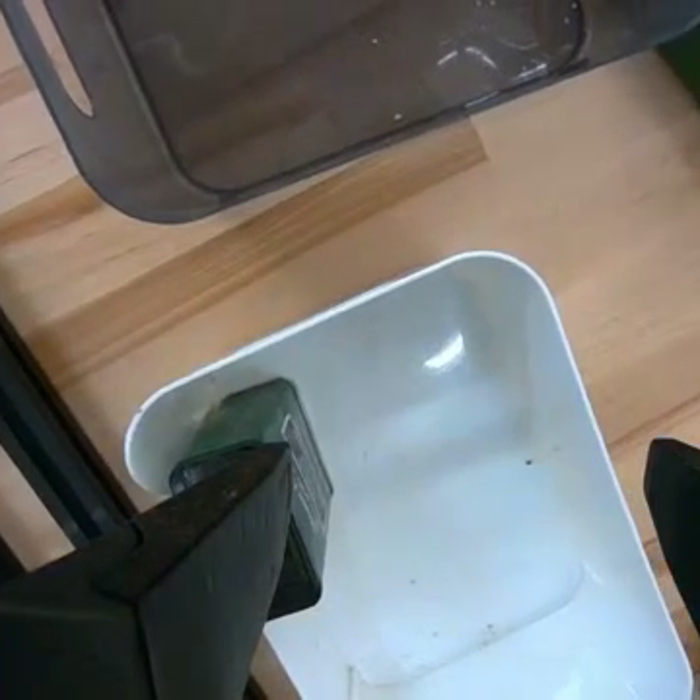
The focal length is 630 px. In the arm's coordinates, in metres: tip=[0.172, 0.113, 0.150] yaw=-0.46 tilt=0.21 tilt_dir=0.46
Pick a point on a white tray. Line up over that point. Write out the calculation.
White tray: pixel (428, 407)
Spot straight below the gripper: (391, 331)
Gap right in the image ≈ 0.016 m
Gap up in the image ≈ -0.034 m
Image right, in the arm's axes = (cos(yaw), sin(yaw)) = (cos(-0.46), sin(-0.46)) = (0.896, -0.444)
Image up, in the arm's axes = (-sin(yaw), cos(yaw)) = (0.444, 0.896)
Move = gap right · image right + gap up · image up = 0.016 · (0.896, -0.444) + (-0.034) · (0.444, 0.896) = (-0.001, -0.038) m
New position = tip + move = (0.172, 0.113) + (-0.001, -0.038) = (0.171, 0.075) m
Length of the move = √((-0.001)² + (-0.038)²) = 0.038 m
Lined up to begin with (within 0.02 m)? 0.038 ≥ 0.02, so no
